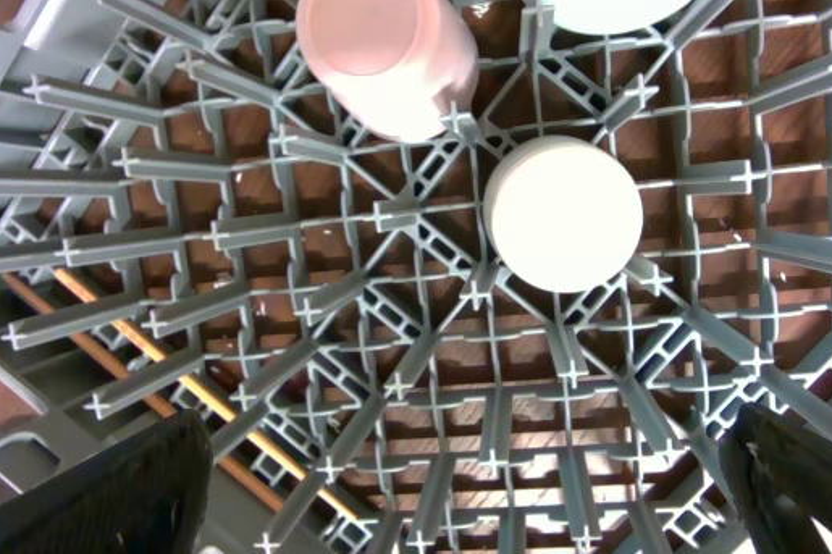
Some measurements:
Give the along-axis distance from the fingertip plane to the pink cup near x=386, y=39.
About 14 cm, forward only.
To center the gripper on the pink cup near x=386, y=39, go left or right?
For the pink cup near x=386, y=39, it's left.
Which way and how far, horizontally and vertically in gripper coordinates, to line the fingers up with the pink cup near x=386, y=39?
Go 3 cm to the left and 7 cm up.
